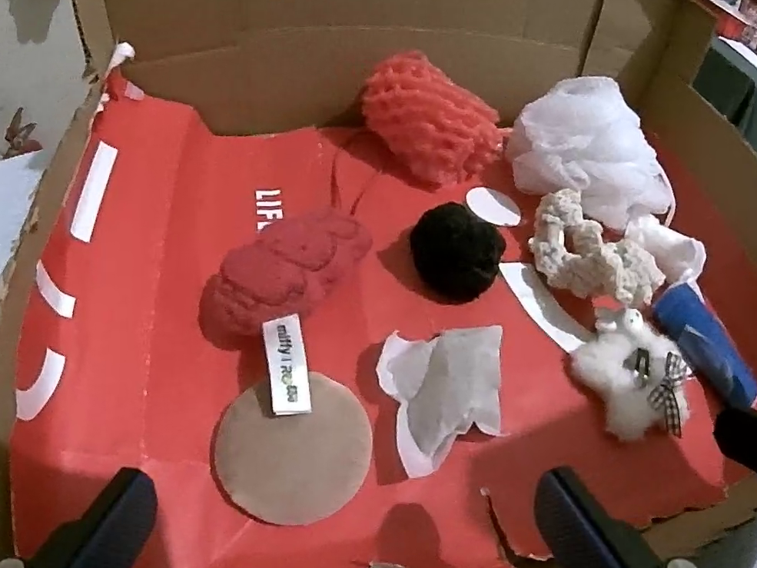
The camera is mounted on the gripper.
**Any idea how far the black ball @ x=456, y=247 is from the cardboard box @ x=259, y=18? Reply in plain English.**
0.159 meters

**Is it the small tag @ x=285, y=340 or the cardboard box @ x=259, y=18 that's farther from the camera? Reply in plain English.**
I think the cardboard box.

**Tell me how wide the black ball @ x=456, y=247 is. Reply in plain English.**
Close to 0.040 meters.

